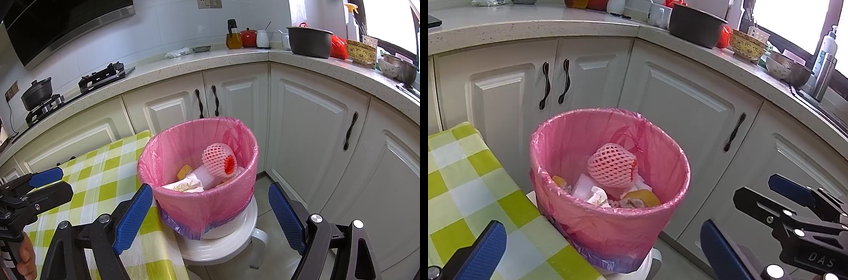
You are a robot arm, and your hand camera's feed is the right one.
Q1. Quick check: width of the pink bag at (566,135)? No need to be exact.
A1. 23 centimetres

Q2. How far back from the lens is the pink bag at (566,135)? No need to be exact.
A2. 42 centimetres

